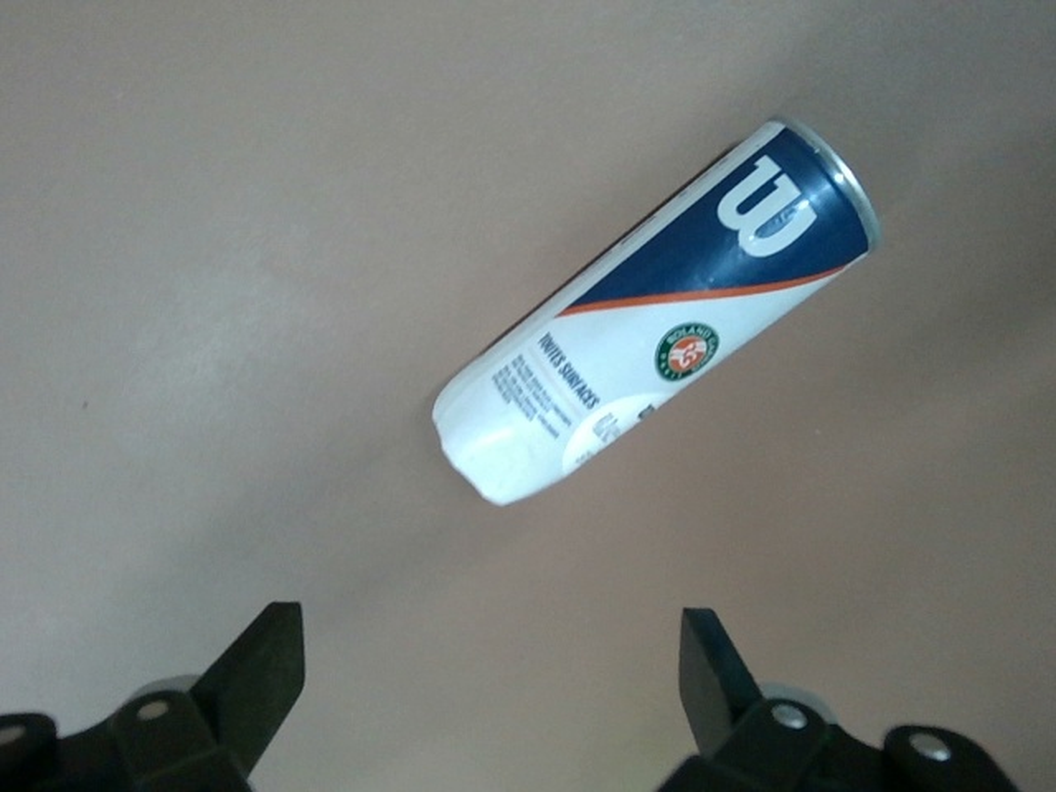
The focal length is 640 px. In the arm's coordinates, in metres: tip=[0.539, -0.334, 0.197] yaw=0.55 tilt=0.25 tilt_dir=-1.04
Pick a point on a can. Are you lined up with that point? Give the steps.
Can: at (776, 218)
Going straight down, the gripper lands at: (511, 440)
Offset right in the image ≈ 0.109 m
Offset up in the image ≈ 0.096 m
Image right, in the arm's axes = (cos(yaw), sin(yaw)) = (cos(0.55), sin(0.55)) = (0.853, 0.523)
Image up, in the arm's axes = (-sin(yaw), cos(yaw)) = (-0.523, 0.853)
Move = offset right × image right + offset up × image up = 0.109 × (0.853, 0.523) + 0.096 × (-0.523, 0.853) = (0.043, 0.139) m
Goal = tip + move = (0.539, -0.334) + (0.043, 0.139) = (0.582, -0.195) m
Length of the move = √(0.043² + 0.139²) = 0.145 m
Lined up (within 0.02 m)? 0.145 ≥ 0.02, so no
